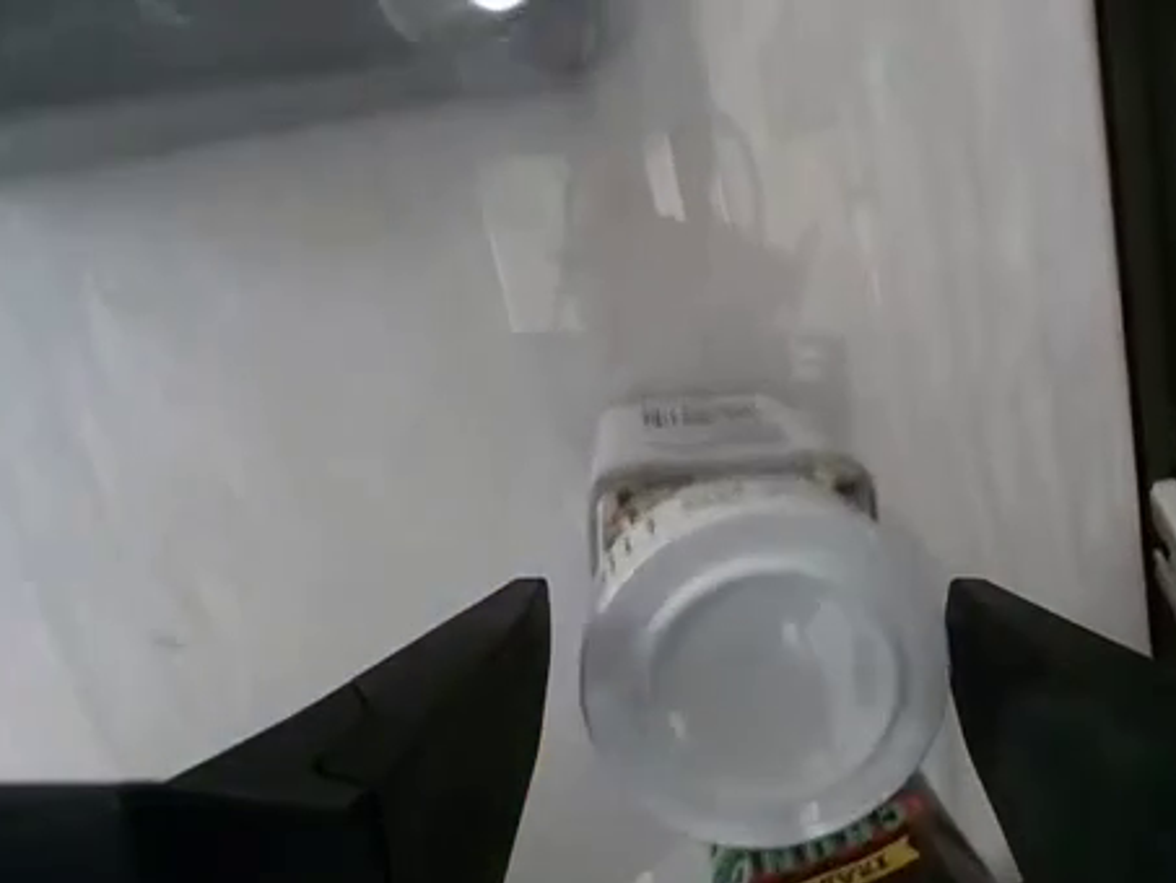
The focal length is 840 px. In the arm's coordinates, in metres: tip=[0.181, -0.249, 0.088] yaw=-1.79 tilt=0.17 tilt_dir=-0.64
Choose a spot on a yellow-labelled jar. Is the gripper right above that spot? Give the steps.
Yellow-labelled jar: at (845, 881)
Spot straight below the gripper: (759, 621)
Gap right in the image ~ 0.016 m
Gap up in the image ~ -0.048 m
Image right, in the arm's axes = (cos(yaw), sin(yaw)) = (cos(-1.79), sin(-1.79)) = (-0.217, -0.976)
Image up, in the arm's axes = (-sin(yaw), cos(yaw)) = (0.976, -0.217)
Move = gap right * image right + gap up * image up = 0.016 * (-0.217, -0.976) + (-0.048) * (0.976, -0.217) = (-0.050, -0.005) m
Target = tip + move = (0.181, -0.249) + (-0.050, -0.005) = (0.131, -0.254) m
Distance to move = sqrt((-0.050)**2 + (-0.005)**2) = 0.050 m
Lined up (within 0.02 m)? 0.050 >= 0.02, so no
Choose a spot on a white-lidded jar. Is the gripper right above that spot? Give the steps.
White-lidded jar: at (759, 660)
Spot straight below the gripper: (759, 621)
Gap right in the image ~ -0.002 m
Gap up in the image ~ -0.002 m
Image right, in the arm's axes = (cos(yaw), sin(yaw)) = (cos(-1.79), sin(-1.79)) = (-0.217, -0.976)
Image up, in the arm's axes = (-sin(yaw), cos(yaw)) = (0.976, -0.217)
Move = gap right * image right + gap up * image up = -0.002 * (-0.217, -0.976) + (-0.002) * (0.976, -0.217) = (-0.002, 0.002) m
Target = tip + move = (0.181, -0.249) + (-0.002, 0.002) = (0.179, -0.247) m
Distance to move = sqrt((-0.002)**2 + 0.002**2) = 0.003 m
Lined up (within 0.02 m)? 0.003 < 0.02, so yes
